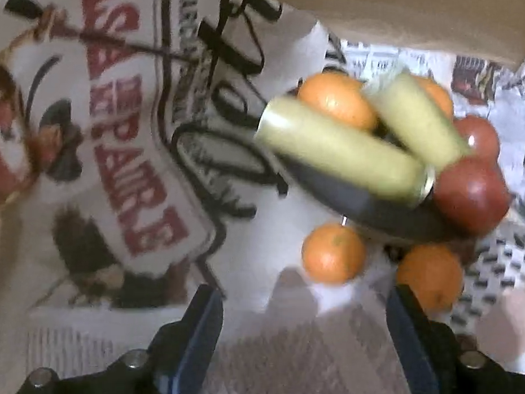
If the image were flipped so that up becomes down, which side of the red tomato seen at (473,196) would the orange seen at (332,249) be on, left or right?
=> Left.
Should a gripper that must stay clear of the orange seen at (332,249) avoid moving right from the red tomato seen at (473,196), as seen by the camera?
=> No.
